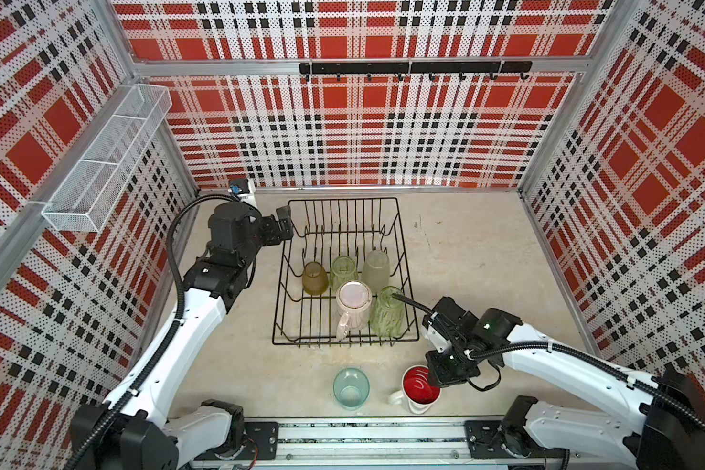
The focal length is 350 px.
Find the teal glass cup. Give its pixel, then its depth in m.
(351, 386), 0.816 m
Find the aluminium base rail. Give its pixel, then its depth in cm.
(386, 459), 73.6 cm
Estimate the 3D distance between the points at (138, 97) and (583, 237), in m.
1.26
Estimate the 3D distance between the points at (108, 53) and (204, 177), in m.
0.47
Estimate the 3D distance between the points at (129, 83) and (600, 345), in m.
1.40
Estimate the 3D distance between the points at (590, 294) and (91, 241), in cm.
126.4
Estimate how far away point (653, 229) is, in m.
0.76
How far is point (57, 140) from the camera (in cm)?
69.3
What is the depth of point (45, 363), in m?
0.66
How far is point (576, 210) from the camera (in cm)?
100.8
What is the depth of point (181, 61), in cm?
91.0
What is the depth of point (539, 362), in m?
0.51
